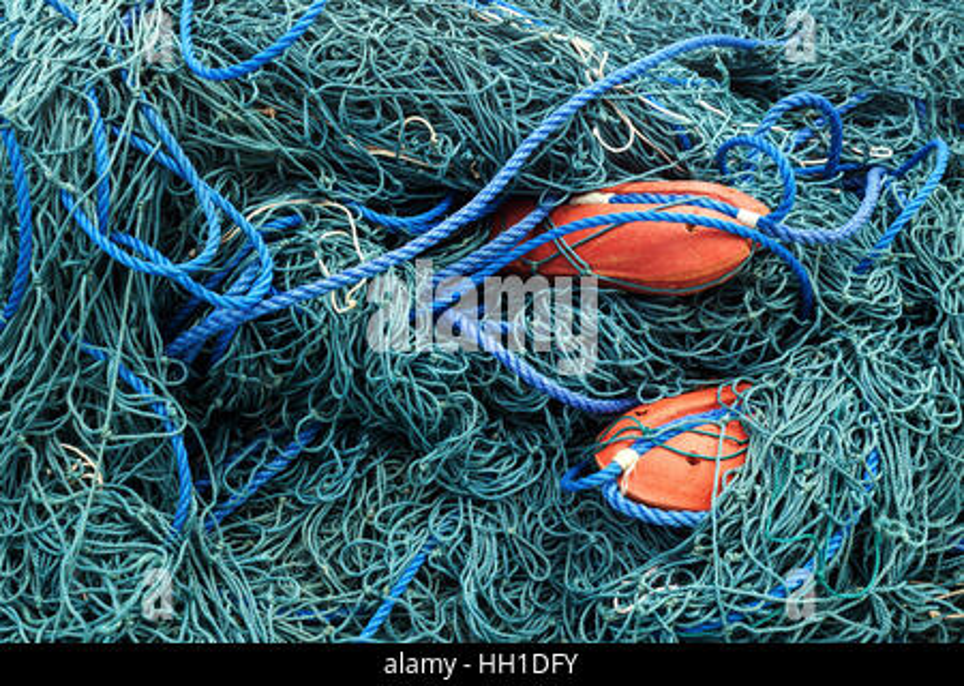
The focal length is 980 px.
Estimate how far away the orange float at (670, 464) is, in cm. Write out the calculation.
Edges: (596, 446), (748, 446)
True span ≈ 33.0 cm
Apparent span = 748 - 596 = 152 px
Distance from the camera = focal length · true span / apparent span = 980 · 33.0 / 152 = 212.8 cm
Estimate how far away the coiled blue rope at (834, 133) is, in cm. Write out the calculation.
Edges: (761, 119), (839, 160)
True span ≈ 21.3 cm
Apparent span = √((839 - 761)² + (160 - 119)²) = 88 px
Distance from the camera = focal length · true span / apparent span = 980 · 21.3 / 88 = 237.2 cm
